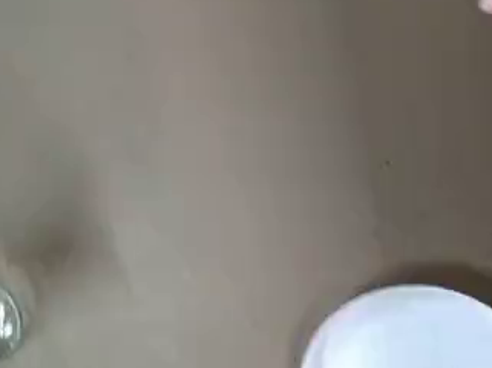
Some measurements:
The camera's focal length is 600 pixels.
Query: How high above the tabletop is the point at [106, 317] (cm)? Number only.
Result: 0.0
